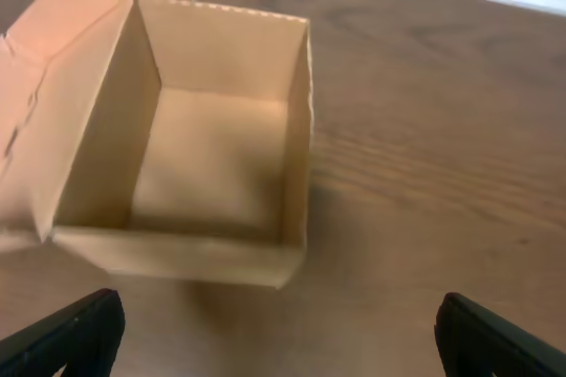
### find the forward offset of the box seen at (125, 145) from the fingertips along the tool axis
I need it in cm. Leave out the unit.
18.3

### What direction, left or right, puts the gripper in line with the box seen at (125, 145)?
left

